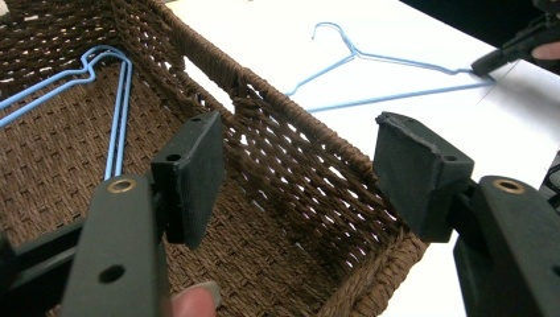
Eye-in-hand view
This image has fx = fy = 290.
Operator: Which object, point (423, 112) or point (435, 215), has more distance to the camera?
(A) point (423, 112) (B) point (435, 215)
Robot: (A) point (423, 112)
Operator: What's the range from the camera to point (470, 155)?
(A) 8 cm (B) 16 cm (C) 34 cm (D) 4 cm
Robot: (C) 34 cm
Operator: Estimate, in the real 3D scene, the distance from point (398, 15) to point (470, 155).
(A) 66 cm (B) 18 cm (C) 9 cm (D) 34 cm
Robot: (D) 34 cm
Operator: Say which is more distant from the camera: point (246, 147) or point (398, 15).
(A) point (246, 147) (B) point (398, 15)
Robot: (B) point (398, 15)
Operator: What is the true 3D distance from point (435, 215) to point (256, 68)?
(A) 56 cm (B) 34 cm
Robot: (B) 34 cm
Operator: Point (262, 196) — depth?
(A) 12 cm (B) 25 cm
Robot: (B) 25 cm
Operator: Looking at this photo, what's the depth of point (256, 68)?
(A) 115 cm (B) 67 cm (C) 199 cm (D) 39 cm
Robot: (D) 39 cm
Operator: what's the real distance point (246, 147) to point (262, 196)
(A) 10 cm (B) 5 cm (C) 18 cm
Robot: (B) 5 cm
